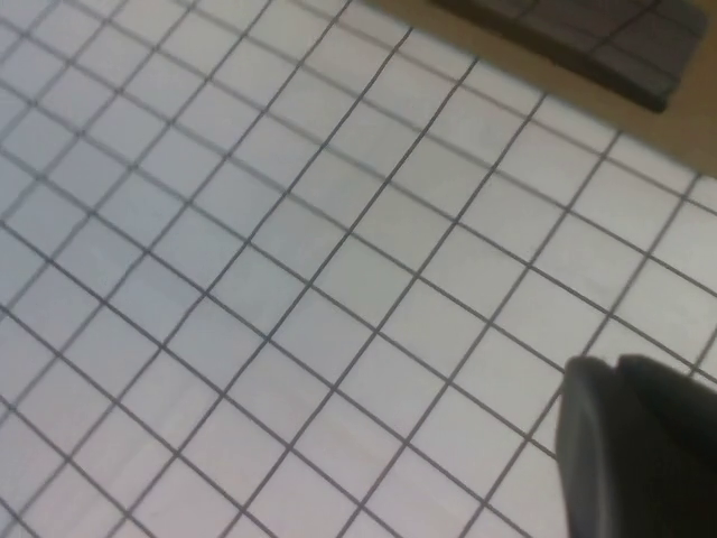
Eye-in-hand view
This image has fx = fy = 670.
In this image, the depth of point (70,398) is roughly 0.401 meters.
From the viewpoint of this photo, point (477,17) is 0.428 meters away.
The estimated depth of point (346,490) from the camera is 0.360 meters.
